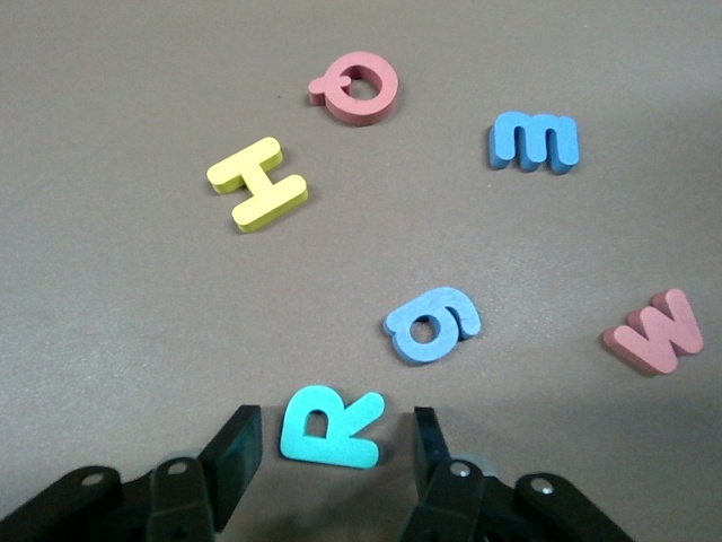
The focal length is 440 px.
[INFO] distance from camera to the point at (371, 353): 0.164 m
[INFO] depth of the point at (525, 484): 0.107 m
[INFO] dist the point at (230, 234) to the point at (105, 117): 0.078 m
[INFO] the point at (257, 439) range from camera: 0.153 m
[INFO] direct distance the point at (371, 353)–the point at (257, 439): 0.050 m
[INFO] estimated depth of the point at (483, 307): 0.171 m
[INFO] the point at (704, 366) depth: 0.169 m
